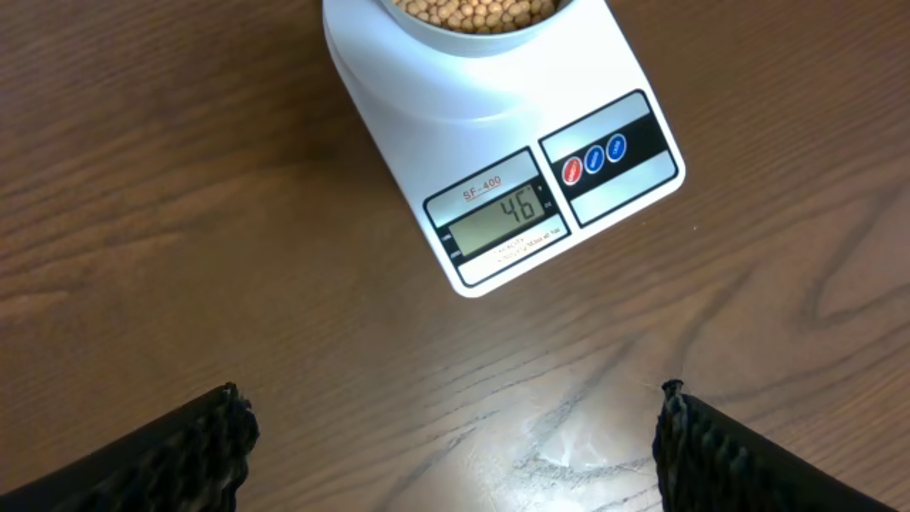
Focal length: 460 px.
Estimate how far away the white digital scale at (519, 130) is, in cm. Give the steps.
Physical size ≈ 15.1 cm
Edge pixels: (384, 158), (621, 31)
Apparent size = √((621 − 384)² + (158 − 31)²) = 269 px
Distance = focal length × physical size ÷ apparent size = 460 × 15.1 ÷ 269 = 25.8 cm
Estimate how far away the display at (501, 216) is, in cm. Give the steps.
Physical size ≈ 5.1 cm
Edge pixels: (456, 241), (537, 198)
Apparent size = √((537 − 456)² + (241 − 198)²) = 92 px
Distance = focal length × physical size ÷ apparent size = 460 × 5.1 ÷ 92 = 25.5 cm
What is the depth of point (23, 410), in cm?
25.9
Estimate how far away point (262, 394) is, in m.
0.27
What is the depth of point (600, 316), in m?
0.28
